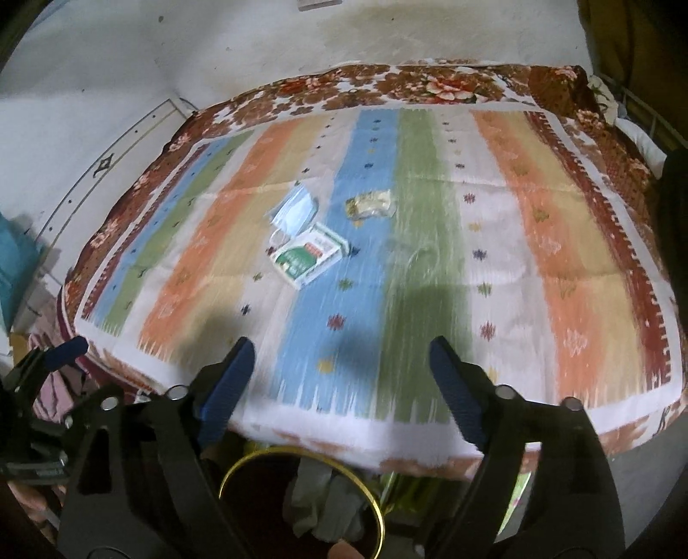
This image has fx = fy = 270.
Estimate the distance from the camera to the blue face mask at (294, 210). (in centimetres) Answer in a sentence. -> From the viewpoint of this photo, the blue face mask at (294, 210) is 42.7 centimeters away.
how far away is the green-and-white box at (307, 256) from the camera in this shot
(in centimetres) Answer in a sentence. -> From the look of it, the green-and-white box at (307, 256) is 37.3 centimeters from the camera.
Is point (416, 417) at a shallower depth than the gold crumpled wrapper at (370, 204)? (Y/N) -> Y
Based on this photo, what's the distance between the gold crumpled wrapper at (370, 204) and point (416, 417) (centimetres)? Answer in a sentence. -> A string stretched from the gold crumpled wrapper at (370, 204) to point (416, 417) would measure 31.6 centimeters.
